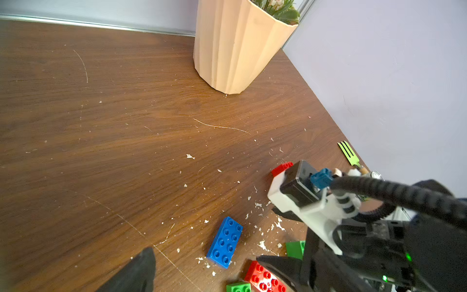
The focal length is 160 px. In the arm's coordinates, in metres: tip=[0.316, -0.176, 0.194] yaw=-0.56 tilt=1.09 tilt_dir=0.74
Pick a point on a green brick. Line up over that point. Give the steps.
Green brick: at (295, 247)
Going straight down, the gripper lands at: (177, 258)
Error right in the image ≈ 0.209 m
Error up in the image ≈ 0.017 m
Image right, in the arm's axes = (cos(yaw), sin(yaw)) = (cos(-0.56), sin(-0.56)) = (0.847, -0.531)
Image up, in the arm's axes = (-sin(yaw), cos(yaw)) = (0.531, 0.847)
Move = error right × image right + error up × image up = 0.209 × (0.847, -0.531) + 0.017 × (0.531, 0.847) = (0.186, -0.097) m
Target = tip + move = (0.316, -0.176) + (0.186, -0.097) = (0.502, -0.273) m
Distance to move = √(0.186² + (-0.097)²) = 0.210 m
Lined up before the move (within 0.02 m)? 0.210 ≥ 0.02, so no
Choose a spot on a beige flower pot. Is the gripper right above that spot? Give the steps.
Beige flower pot: at (240, 37)
Going straight down, the gripper lands at: (177, 258)
Error right in the image ≈ 0.029 m
Error up in the image ≈ 0.312 m
Image right, in the arm's axes = (cos(yaw), sin(yaw)) = (cos(-0.56), sin(-0.56)) = (0.847, -0.531)
Image up, in the arm's axes = (-sin(yaw), cos(yaw)) = (0.531, 0.847)
Move = error right × image right + error up × image up = 0.029 × (0.847, -0.531) + 0.312 × (0.531, 0.847) = (0.190, 0.249) m
Target = tip + move = (0.316, -0.176) + (0.190, 0.249) = (0.506, 0.073) m
Distance to move = √(0.190² + 0.249²) = 0.313 m
Lined up (within 0.02 m)? 0.313 ≥ 0.02, so no
